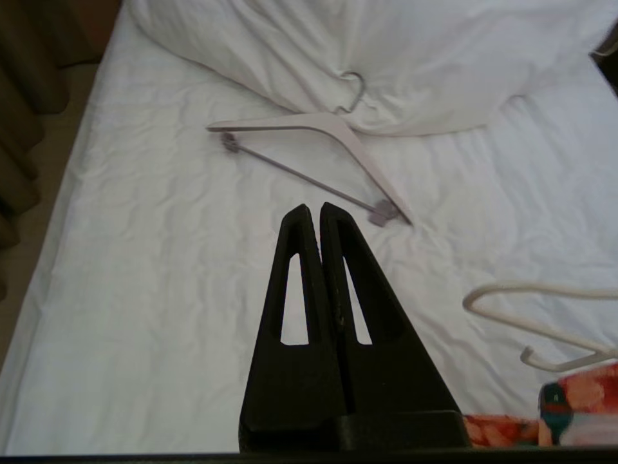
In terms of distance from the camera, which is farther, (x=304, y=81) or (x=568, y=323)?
(x=304, y=81)

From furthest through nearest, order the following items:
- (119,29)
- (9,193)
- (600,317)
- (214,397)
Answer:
(9,193) > (119,29) > (600,317) > (214,397)

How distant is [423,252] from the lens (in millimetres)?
736

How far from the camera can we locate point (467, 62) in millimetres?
801

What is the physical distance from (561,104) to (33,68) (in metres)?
1.692

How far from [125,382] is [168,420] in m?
0.087

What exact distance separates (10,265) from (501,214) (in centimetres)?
148.4

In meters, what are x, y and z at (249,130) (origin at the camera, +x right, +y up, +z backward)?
(-0.126, 0.211, -0.860)

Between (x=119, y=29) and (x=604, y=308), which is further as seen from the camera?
(x=119, y=29)

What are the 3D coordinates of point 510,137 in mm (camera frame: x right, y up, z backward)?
(412, 195, -892)

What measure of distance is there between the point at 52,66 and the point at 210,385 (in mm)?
1623

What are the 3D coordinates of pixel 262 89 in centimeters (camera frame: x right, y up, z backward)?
(-10.0, 29.9, -87.4)

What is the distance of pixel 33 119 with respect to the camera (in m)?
1.531

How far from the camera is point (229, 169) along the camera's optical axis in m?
0.813

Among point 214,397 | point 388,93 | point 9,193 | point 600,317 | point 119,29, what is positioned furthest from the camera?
point 9,193

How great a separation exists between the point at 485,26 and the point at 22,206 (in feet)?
4.968

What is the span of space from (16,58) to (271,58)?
1.157 m

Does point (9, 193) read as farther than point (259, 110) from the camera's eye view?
Yes

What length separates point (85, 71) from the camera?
72.11 inches

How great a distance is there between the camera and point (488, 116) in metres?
0.898

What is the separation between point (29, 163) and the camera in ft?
4.962

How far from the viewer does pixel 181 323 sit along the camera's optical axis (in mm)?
639

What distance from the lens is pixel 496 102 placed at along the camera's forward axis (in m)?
0.881
